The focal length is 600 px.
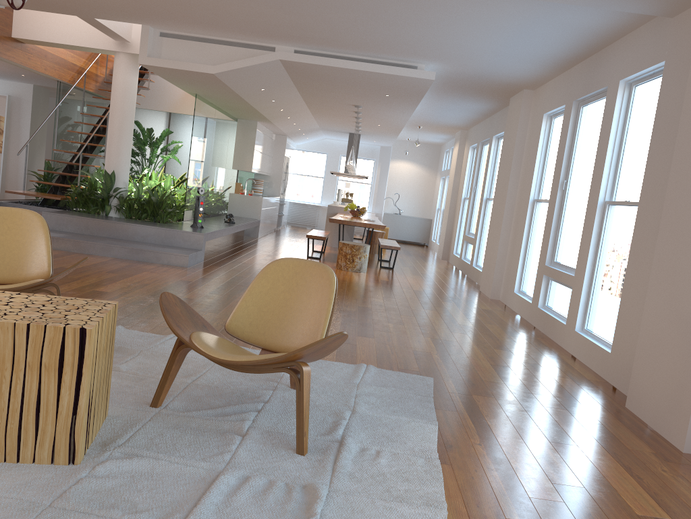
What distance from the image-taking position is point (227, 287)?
6.15 metres

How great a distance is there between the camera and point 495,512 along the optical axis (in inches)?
89.2

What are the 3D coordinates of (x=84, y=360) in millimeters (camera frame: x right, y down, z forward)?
(-934, 361, 2143)

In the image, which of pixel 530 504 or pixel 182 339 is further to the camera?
pixel 182 339

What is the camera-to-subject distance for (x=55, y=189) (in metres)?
8.87

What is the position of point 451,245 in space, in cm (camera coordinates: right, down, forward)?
(218, -29, 1234)

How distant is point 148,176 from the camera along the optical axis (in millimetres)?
9227

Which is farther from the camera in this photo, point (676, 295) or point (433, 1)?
point (433, 1)

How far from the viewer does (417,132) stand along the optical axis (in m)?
13.7

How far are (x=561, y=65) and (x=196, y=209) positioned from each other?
16.2ft

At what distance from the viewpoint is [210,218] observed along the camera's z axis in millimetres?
10333

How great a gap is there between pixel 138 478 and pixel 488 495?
4.42 ft

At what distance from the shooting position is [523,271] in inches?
282

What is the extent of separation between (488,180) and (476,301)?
9.77ft

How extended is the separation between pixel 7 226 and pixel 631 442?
3.92 meters

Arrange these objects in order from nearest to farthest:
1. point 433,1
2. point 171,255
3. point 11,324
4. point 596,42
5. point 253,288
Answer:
point 11,324
point 253,288
point 433,1
point 596,42
point 171,255

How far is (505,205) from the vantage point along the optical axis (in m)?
7.74

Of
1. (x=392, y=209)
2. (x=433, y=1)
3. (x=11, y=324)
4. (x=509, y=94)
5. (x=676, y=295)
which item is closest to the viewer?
(x=11, y=324)

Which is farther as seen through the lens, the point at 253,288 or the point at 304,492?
the point at 253,288

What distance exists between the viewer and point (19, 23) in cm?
799

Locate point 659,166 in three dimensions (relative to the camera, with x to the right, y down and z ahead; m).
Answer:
(2.15, -0.63, 4.09)

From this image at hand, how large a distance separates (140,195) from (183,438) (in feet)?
21.0

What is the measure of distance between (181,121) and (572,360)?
9853mm
